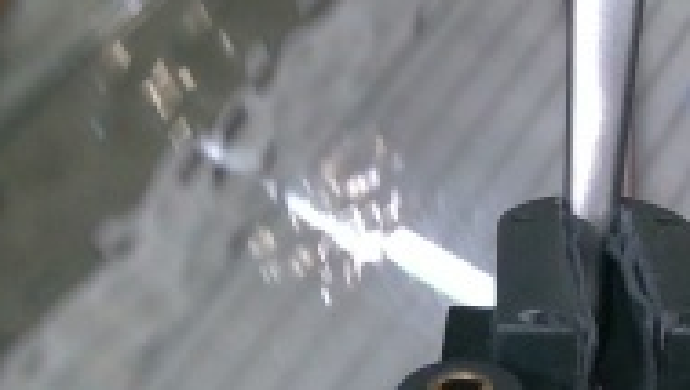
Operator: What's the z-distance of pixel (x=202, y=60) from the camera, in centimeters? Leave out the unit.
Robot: 14.7
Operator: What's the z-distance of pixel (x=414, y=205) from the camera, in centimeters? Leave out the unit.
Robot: 18.6
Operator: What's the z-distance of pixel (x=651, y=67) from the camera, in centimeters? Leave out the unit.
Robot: 19.3
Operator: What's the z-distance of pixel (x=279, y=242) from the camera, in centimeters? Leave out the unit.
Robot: 18.8
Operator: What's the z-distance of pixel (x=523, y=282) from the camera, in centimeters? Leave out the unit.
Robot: 8.1
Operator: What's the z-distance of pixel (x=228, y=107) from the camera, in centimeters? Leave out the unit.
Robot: 16.1
